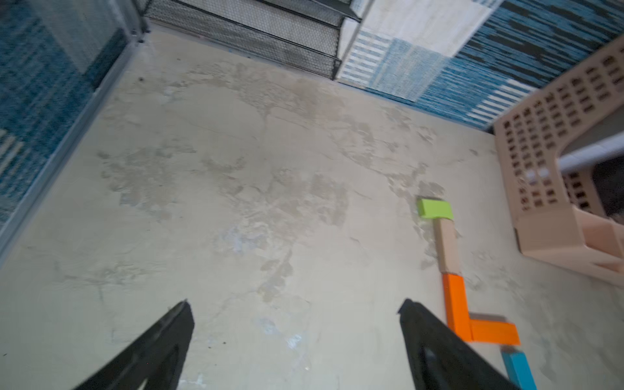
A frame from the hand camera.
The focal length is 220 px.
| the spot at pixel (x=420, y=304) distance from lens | 9.1 cm |
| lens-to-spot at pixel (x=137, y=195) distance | 30.6 cm |
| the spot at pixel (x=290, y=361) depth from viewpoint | 27.6 cm |
